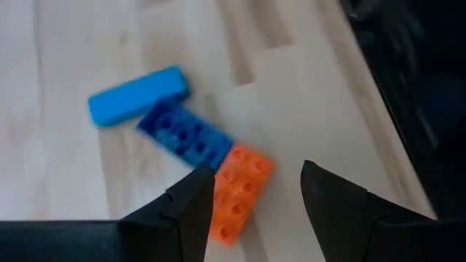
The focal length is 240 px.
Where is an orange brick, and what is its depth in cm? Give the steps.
Position in the image: (240, 193)
Edges: (212, 237), (255, 150)
Span in the image = sqrt((255 - 212)**2 + (237 - 150)**2) = 97 px
Actual span ~ 6.2 cm
Distance from the camera = focal length * actual span / span in the image = 240 * 6.2 / 97 = 15.3 cm
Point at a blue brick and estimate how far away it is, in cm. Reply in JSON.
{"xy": [186, 136], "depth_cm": 16.5}
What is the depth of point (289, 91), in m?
0.195
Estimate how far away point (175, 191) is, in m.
0.075
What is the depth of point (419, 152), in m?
0.181
